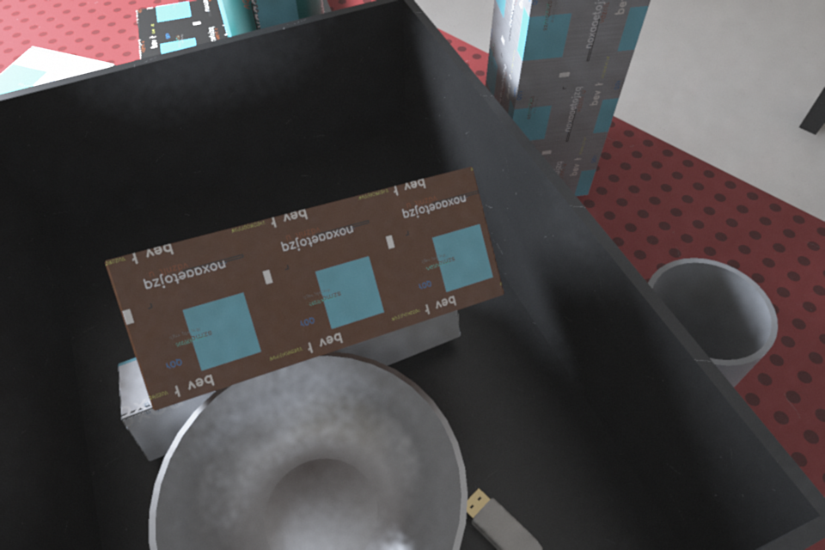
From where the picture was taken, pixel (2, 135) is about 0.39 m away.
Ranking the box at (302, 284) and the plug at (498, 524) by depth, the farther comes out as the plug.
From the viewpoint of this photo, pixel (397, 210) is 0.28 m away.
Along the camera's viewing axis, pixel (384, 523) is 0.34 m out.
The range from the camera to pixel (314, 535) is 0.33 m.
As the crow flies, the plug at (498, 524) to the box at (302, 284) is 0.17 m.
When pixel (229, 317) and pixel (149, 102) are compared by distance to the camera, the closer is pixel (229, 317).
From the look of it, pixel (742, 333) is 0.35 m from the camera.
